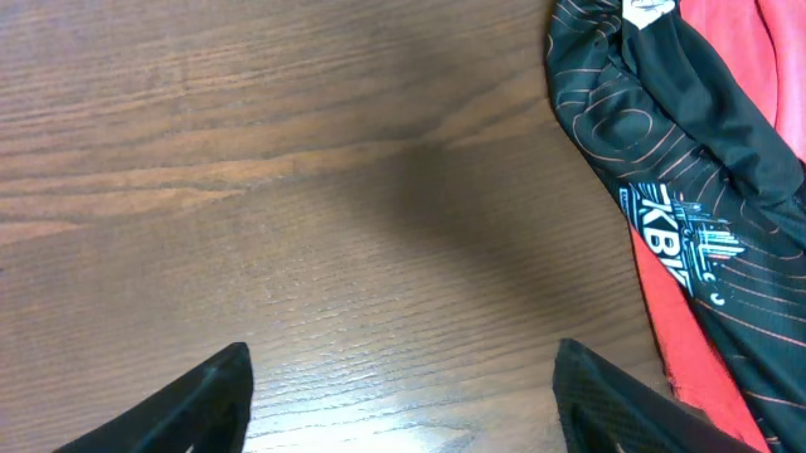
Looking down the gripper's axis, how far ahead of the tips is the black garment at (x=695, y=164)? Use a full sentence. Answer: Along the tool axis, the black garment at (x=695, y=164) sits beyond the tool tip by 169 millimetres.
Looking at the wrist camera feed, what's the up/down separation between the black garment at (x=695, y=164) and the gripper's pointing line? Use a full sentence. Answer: In the tool frame, the black garment at (x=695, y=164)'s up/down displacement from the approach line is 2 millimetres up.
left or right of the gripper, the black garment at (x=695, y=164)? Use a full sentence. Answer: Measured against the claw, the black garment at (x=695, y=164) lies right.
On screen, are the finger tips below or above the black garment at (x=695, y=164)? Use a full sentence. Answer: The finger tips appear below the black garment at (x=695, y=164) in the image.
